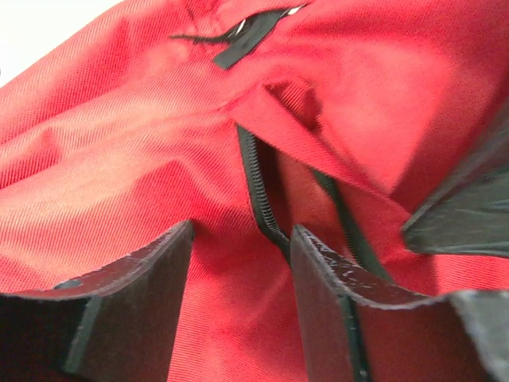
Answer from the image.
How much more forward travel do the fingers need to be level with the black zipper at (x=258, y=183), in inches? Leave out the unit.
0.2
